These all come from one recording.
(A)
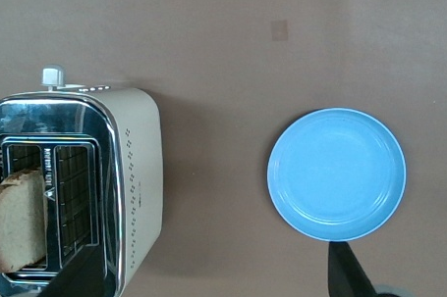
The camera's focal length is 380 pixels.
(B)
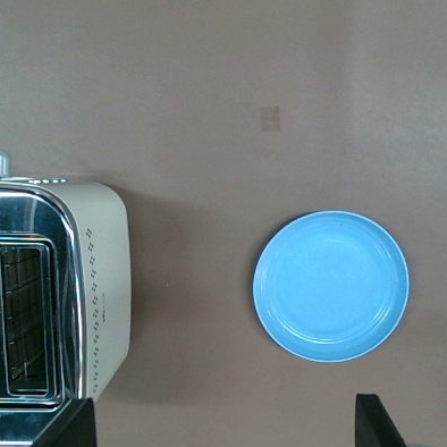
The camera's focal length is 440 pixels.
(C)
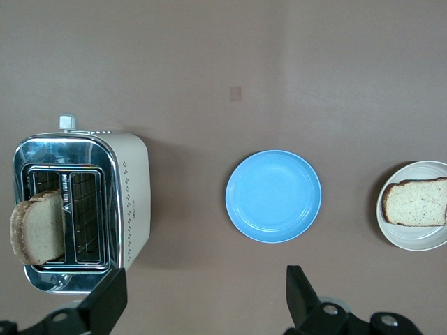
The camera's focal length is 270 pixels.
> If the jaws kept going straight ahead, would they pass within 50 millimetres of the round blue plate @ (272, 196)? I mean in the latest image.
no
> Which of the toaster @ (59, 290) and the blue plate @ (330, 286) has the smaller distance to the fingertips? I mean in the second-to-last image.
That would be the toaster.
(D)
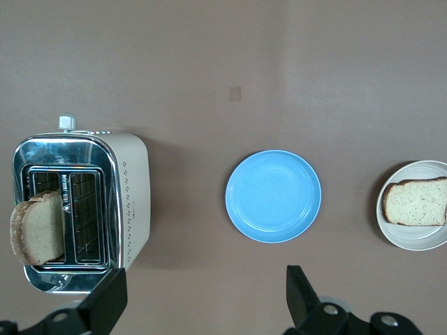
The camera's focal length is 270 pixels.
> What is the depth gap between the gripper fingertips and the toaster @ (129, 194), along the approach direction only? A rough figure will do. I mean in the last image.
The toaster @ (129, 194) is 272 millimetres ahead.
